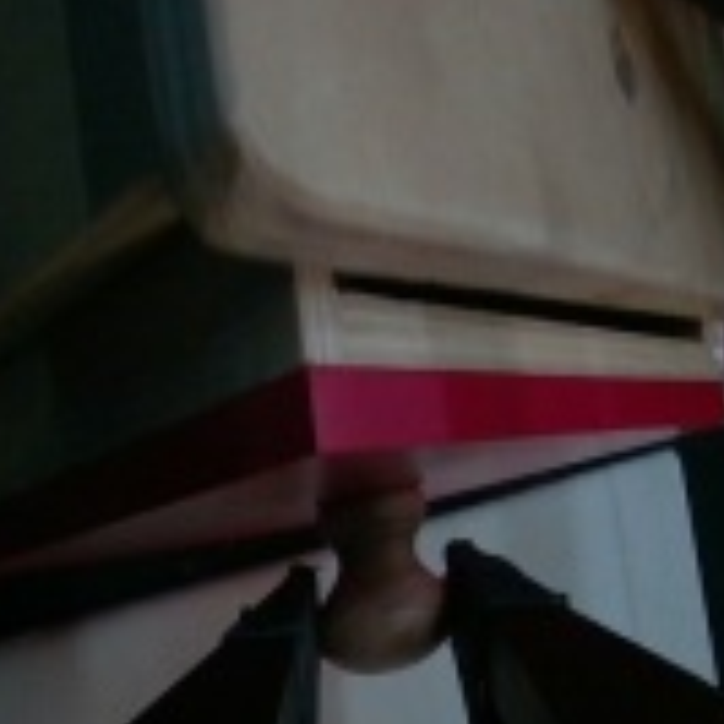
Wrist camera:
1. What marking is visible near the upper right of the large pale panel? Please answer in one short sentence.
The panel bears a dark, elongated mark resembling a knot in wood.
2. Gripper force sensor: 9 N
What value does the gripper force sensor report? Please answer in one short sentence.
The gripper force sensor reports 9 N.
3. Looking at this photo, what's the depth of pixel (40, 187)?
0.088 m
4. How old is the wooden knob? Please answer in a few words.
The photo cannot show that.
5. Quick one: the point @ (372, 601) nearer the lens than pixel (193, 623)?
yes
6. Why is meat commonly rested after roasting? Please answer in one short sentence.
Resting helps the meat retain its juices when it is carved.
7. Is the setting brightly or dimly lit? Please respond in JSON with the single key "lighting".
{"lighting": "dim"}
